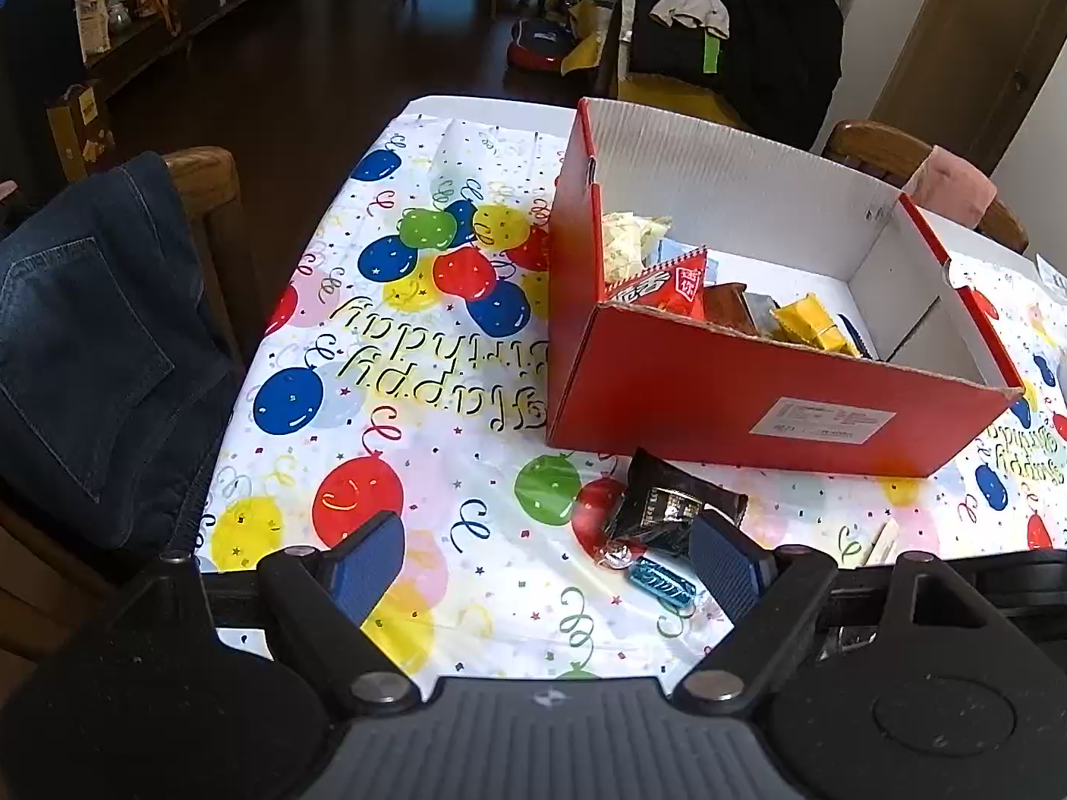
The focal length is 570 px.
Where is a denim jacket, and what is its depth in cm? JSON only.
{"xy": [92, 373], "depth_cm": 32.3}
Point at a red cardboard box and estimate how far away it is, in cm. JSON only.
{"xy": [674, 386], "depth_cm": 25.6}
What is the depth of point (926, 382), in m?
0.245
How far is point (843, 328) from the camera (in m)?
0.399
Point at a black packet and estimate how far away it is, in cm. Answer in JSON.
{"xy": [661, 502], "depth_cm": 26.8}
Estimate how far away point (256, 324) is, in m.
0.572
